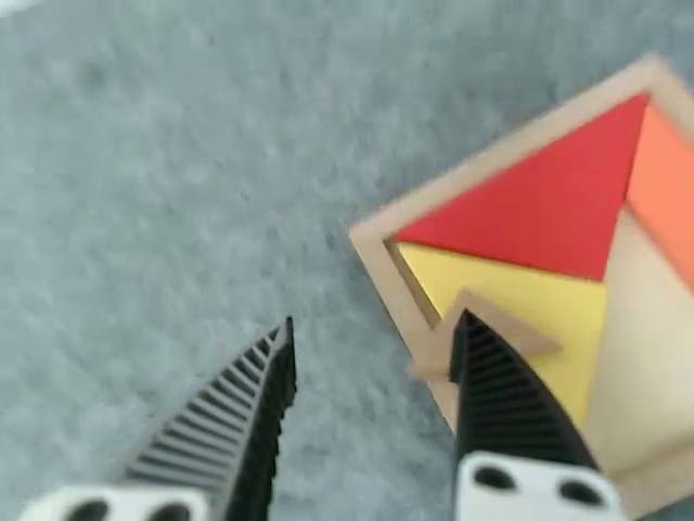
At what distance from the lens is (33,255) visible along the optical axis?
0.23 m

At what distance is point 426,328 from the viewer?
173 millimetres

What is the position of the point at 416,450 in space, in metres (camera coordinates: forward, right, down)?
(0.171, 0.025, 0.066)

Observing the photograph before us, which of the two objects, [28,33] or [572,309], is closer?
[572,309]

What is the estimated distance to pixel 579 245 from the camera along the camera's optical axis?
16.4 cm

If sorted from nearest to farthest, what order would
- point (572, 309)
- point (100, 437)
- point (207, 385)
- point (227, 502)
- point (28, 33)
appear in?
point (227, 502) < point (207, 385) < point (572, 309) < point (100, 437) < point (28, 33)

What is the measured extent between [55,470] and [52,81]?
19.3 centimetres

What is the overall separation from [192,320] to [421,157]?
0.379ft

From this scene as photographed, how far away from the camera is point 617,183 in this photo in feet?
0.54

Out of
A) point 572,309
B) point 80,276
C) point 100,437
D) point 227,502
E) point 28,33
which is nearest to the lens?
point 227,502

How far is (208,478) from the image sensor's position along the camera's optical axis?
0.08 m

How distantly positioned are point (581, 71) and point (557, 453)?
0.16 metres

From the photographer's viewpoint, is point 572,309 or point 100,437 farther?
point 100,437

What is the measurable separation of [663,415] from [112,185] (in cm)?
23.9

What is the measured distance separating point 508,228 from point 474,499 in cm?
11.7

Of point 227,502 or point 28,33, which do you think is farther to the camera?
point 28,33

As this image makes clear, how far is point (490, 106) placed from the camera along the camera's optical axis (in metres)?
0.19

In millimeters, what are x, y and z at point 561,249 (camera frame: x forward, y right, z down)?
(165, 72, -4)

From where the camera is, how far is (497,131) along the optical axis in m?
0.19

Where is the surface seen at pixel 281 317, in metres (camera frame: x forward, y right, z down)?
(0.195, -0.026, 0.022)

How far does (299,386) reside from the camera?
0.614 feet

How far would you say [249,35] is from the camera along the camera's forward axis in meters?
0.23
